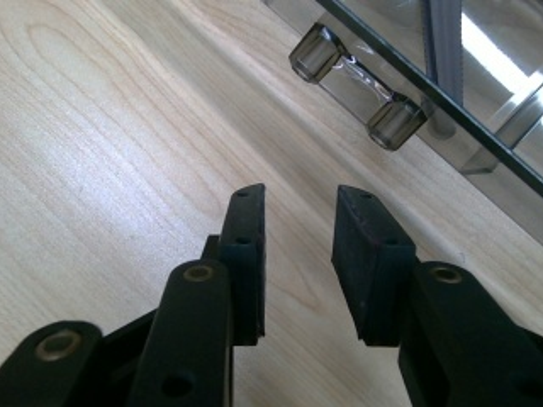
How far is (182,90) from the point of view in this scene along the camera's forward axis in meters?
0.137

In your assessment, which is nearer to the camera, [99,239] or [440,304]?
[440,304]

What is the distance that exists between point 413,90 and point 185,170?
0.280ft

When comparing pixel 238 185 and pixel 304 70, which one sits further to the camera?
pixel 238 185

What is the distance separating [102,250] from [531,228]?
0.156 meters

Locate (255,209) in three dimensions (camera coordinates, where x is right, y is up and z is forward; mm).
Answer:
(-4, -1, 88)

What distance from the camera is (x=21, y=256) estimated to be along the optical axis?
5.49 inches

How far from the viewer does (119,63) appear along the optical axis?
138 mm

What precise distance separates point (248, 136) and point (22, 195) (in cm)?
8.9

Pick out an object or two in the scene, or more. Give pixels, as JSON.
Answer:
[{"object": "clear bar handle", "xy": [357, 90]}]

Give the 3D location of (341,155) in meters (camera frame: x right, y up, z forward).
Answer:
(0.025, 0.017, 0.133)

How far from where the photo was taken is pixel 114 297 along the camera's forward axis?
0.137 m

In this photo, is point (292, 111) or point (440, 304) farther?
point (292, 111)

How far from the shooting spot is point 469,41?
13.0cm

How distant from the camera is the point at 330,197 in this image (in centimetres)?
13.3

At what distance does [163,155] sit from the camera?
13.7 centimetres

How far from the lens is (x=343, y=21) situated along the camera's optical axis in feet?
0.250

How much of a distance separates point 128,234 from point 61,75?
0.217ft
